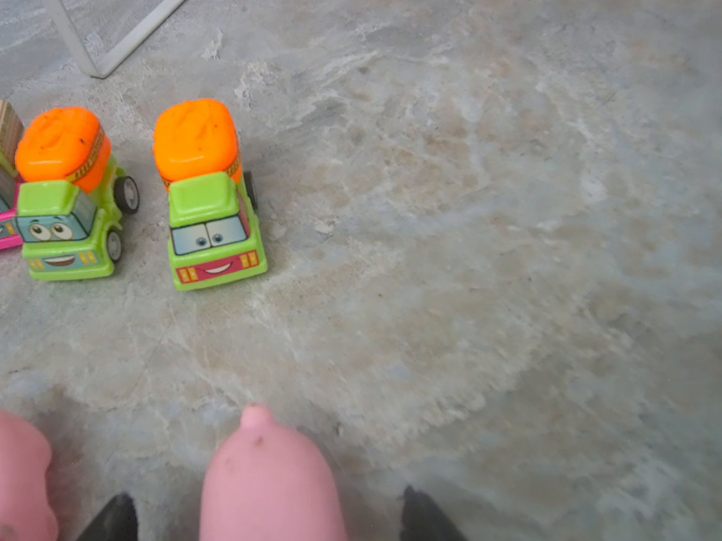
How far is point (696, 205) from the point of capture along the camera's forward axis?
0.15 metres

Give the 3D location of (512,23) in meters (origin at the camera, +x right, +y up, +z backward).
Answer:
(0.063, 0.102, -0.211)

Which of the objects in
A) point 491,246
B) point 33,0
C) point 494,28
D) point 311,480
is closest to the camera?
point 311,480

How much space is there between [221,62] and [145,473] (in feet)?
0.58

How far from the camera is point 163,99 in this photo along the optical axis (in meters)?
0.19

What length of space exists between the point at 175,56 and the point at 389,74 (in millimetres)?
109

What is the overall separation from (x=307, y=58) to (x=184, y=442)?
0.17 m

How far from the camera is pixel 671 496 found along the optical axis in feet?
0.36

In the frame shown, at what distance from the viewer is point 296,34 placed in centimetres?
21.5

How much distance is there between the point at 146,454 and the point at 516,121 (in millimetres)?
165

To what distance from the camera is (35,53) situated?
216 mm

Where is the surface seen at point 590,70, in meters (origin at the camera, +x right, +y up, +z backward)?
(0.085, 0.073, -0.191)

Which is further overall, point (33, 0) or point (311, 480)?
point (33, 0)

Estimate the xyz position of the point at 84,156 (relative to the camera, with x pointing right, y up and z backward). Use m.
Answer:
(-0.088, 0.034, -0.124)

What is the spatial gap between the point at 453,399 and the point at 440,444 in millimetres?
11

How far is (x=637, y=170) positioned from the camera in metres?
0.16

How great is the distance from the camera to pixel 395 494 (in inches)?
4.21

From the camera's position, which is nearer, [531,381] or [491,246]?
[531,381]

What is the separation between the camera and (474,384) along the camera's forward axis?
0.12 m

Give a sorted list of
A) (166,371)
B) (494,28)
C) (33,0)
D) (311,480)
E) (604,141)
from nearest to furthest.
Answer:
(311,480) < (166,371) < (604,141) < (494,28) < (33,0)

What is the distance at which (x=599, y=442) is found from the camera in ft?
0.38

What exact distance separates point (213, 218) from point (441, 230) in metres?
0.07

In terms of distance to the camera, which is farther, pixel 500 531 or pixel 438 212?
pixel 438 212
